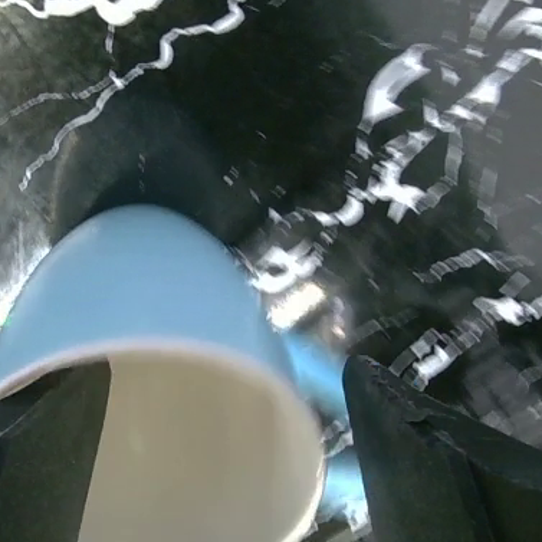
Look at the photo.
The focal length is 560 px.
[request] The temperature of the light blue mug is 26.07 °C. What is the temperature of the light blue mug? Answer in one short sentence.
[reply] The light blue mug is at 26.07 °C.
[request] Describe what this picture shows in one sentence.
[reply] A light blue mug with a pale cream inside is held between dark gripper fingers above a dark, marble-like surface with white veins.
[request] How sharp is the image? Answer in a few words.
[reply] Blurry, especially the background.
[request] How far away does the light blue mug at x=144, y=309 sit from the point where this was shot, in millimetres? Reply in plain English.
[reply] The distance from the camera to the light blue mug at x=144, y=309 comes out to 110 millimeters.
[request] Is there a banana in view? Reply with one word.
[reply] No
